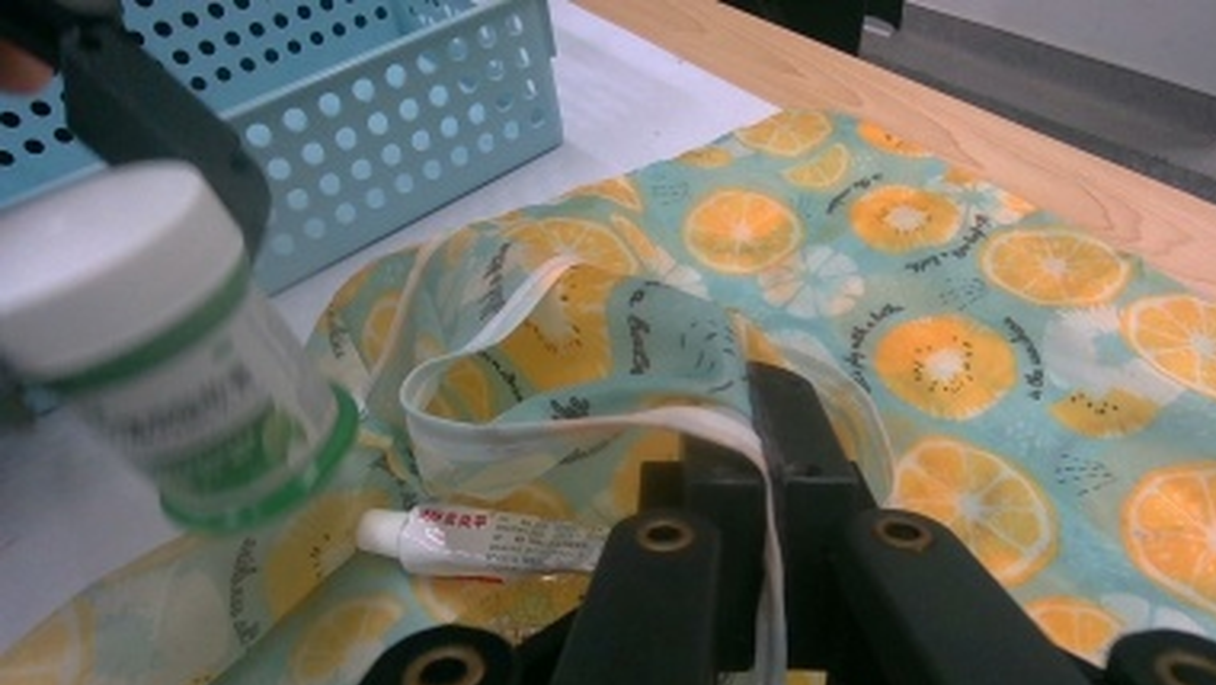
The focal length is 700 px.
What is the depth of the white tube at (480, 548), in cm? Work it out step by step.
Actual span: about 1.9 cm
Endpoints: (479, 574), (483, 510)
Apparent span = sqrt((483 - 479)^2 + (574 - 510)^2) = 64 px
Distance = focal length * actual span / apparent span = 700 * 1.9 / 64 = 20.8 cm
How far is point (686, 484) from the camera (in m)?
0.087
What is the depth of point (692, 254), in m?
0.302
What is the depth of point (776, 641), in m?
0.082
